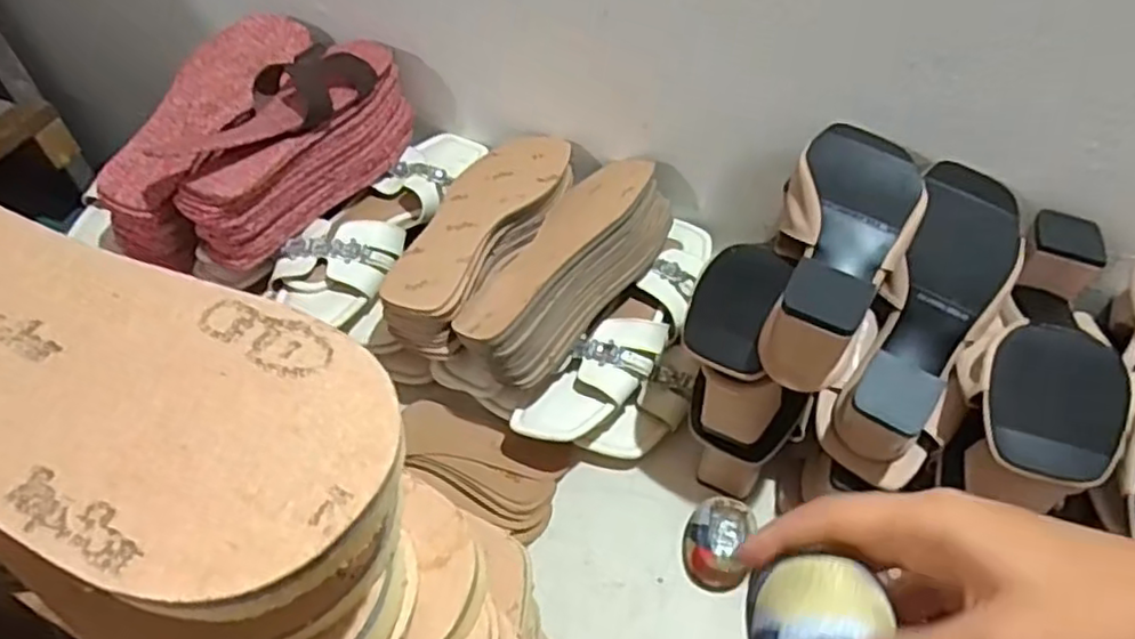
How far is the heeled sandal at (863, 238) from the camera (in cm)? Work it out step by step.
Edge pixels: (880, 135), (780, 385)
Actual span ~ 19.1 cm
Span in the image = sqrt((880 - 780)**2 + (385 - 135)**2) = 269 px
Focal length ~ 750 px
Depth = focal length * actual span / span in the image = 750 * 19.1 / 269 = 53.3 cm
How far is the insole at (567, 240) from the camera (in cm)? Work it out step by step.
Edge pixels: (457, 331), (652, 161)
Actual span ~ 22.1 cm
Span in the image = sqrt((652 - 457)**2 + (331 - 161)**2) = 259 px
Depth = focal length * actual span / span in the image = 750 * 22.1 / 259 = 64.0 cm
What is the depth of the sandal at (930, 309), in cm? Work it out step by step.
Edge pixels: (987, 175), (873, 461)
Actual span ~ 22.1 cm
Span in the image = sqrt((987 - 873)**2 + (461 - 175)**2) = 308 px
Depth = focal length * actual span / span in the image = 750 * 22.1 / 308 = 53.8 cm
